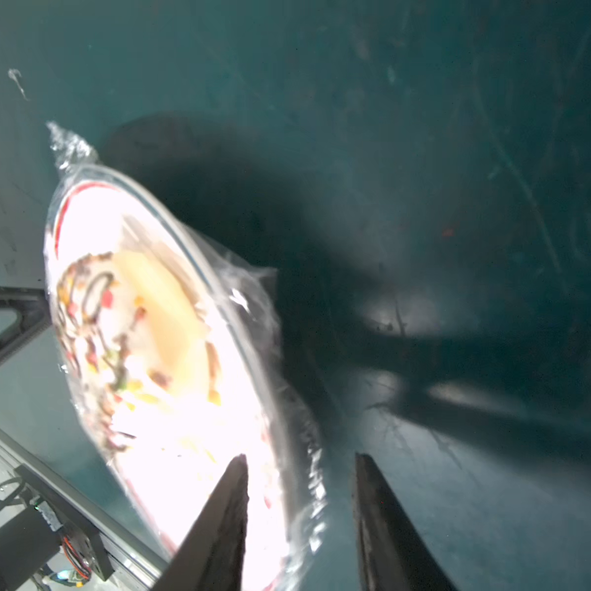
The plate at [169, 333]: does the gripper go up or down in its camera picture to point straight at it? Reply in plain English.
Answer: Seen from the hand camera, aiming at the plate at [169, 333] calls for a shift up.
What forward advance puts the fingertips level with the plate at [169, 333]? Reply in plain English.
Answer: In the pointing direction, the distance still to close between the jaws and the plate at [169, 333] is 30 millimetres.
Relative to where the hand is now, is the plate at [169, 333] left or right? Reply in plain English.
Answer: To bring the tool in line with the plate at [169, 333], nudge it left.
